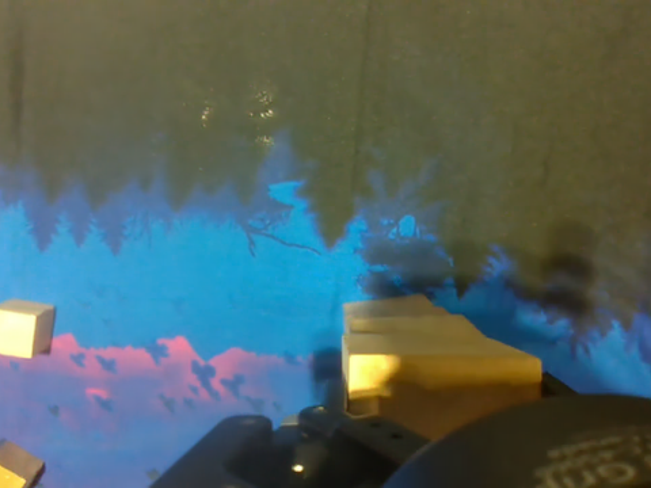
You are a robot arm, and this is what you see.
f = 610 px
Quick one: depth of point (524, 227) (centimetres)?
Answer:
43 centimetres.
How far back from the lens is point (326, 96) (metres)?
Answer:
0.42 metres.
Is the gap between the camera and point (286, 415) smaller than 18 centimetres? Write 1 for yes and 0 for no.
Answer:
0
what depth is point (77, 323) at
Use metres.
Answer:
0.43 metres.
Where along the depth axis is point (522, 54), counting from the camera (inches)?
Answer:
16 inches.
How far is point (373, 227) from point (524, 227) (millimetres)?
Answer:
106 millimetres.
